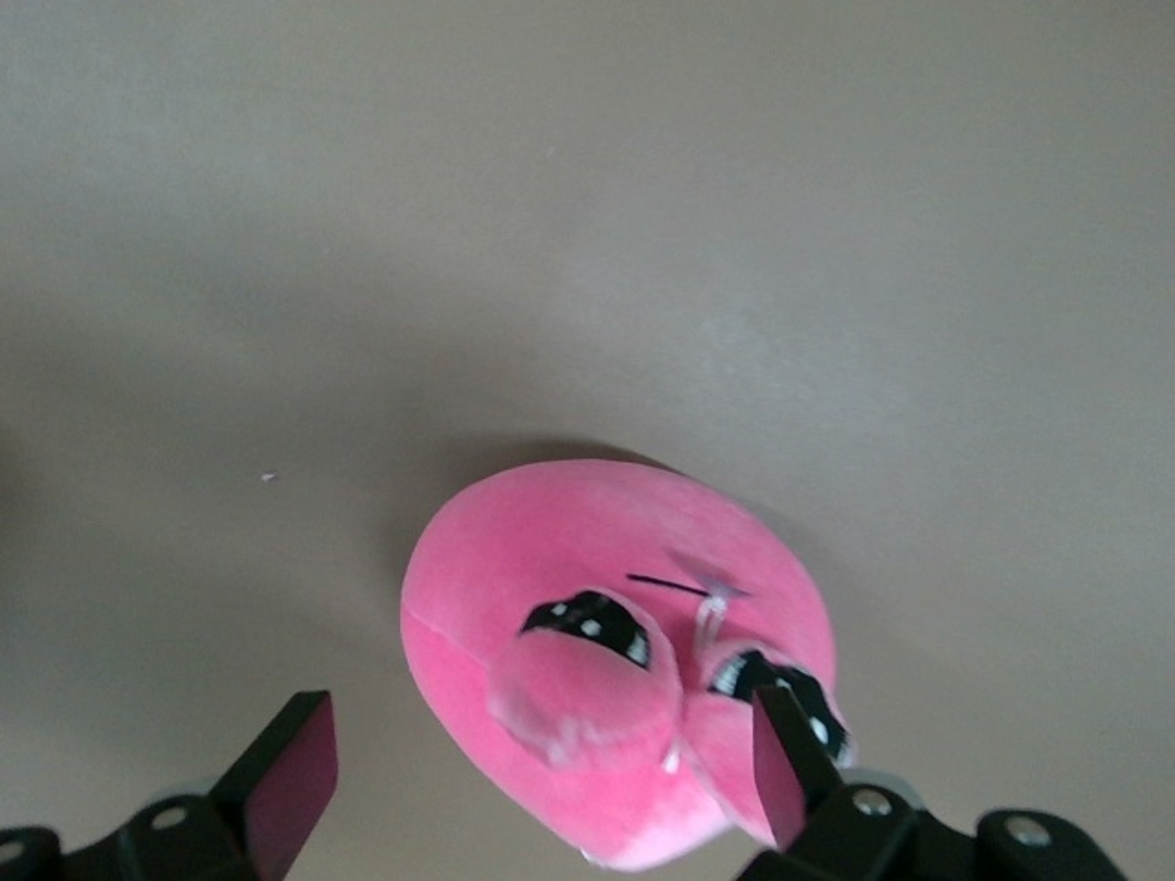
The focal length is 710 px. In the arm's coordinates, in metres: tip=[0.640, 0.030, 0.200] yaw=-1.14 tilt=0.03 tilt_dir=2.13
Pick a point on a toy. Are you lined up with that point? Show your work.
Toy: pixel (597, 610)
Spot straight below the gripper: (555, 643)
Gap right in the picture ~ 0.011 m
Gap up in the picture ~ 0.006 m
Picture right, in the arm's axes = (cos(yaw), sin(yaw)) = (cos(-1.14), sin(-1.14)) = (0.418, -0.909)
Picture up, in the arm's axes = (-sin(yaw), cos(yaw)) = (0.909, 0.418)
Move = gap right * picture right + gap up * picture up = 0.011 * (0.418, -0.909) + 0.006 * (0.909, 0.418) = (0.010, -0.007) m
Target = tip + move = (0.640, 0.030) + (0.010, -0.007) = (0.650, 0.023) m
Distance to move = sqrt(0.010**2 + (-0.007)**2) = 0.012 m
Lined up (within 0.02 m)? 0.012 < 0.02, so yes
